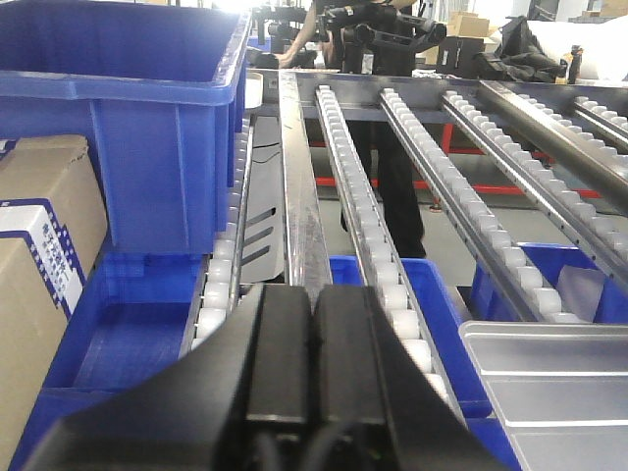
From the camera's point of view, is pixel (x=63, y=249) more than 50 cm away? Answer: Nope.
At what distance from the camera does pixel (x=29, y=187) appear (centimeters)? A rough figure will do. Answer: Roughly 33 cm.
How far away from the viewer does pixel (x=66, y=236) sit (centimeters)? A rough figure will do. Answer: Roughly 36 cm.
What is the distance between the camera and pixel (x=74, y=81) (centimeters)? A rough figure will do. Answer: Roughly 36 cm.
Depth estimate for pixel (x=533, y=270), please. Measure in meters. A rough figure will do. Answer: Roughly 0.50 m.
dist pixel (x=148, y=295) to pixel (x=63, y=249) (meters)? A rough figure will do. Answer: Roughly 0.82 m.
